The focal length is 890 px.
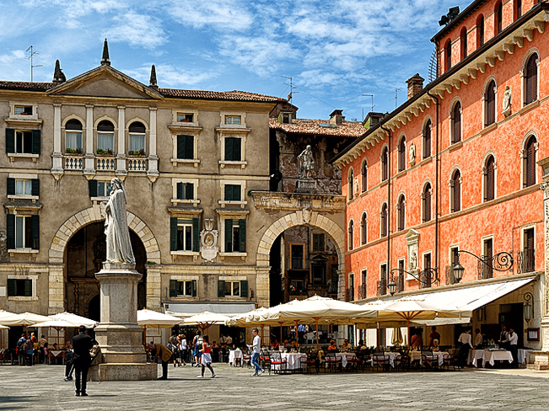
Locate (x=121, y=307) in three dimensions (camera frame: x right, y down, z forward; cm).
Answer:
(-363, 242, 2098)

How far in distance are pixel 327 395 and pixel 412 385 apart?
3614 millimetres

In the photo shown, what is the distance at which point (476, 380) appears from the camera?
829 inches

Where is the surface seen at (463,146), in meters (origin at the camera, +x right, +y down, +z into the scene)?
(6.77, -2.13, 32.08)

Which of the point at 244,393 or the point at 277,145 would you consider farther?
the point at 277,145

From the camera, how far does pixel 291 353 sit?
91.4 ft

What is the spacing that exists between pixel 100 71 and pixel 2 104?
530 cm

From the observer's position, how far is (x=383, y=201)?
41.2 meters

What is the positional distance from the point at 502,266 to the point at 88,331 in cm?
1831

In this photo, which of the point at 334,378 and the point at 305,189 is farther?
the point at 305,189

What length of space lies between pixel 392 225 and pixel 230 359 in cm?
979

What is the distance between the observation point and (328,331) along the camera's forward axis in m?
54.1

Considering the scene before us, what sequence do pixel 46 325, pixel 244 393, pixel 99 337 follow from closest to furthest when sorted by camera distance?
1. pixel 244 393
2. pixel 99 337
3. pixel 46 325

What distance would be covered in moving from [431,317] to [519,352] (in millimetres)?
2804

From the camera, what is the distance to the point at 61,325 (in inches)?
1265

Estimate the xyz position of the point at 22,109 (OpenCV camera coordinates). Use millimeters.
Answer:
(-12991, -4976, 45617)

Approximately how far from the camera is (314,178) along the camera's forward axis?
176 ft

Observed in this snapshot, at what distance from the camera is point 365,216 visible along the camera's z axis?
146 ft

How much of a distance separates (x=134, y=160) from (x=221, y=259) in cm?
695

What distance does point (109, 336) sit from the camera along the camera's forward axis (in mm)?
21113

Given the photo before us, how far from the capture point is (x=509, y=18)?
30.8 meters

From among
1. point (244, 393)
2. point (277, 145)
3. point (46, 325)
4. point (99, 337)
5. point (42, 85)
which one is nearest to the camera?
point (244, 393)

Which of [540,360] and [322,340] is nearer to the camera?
[540,360]
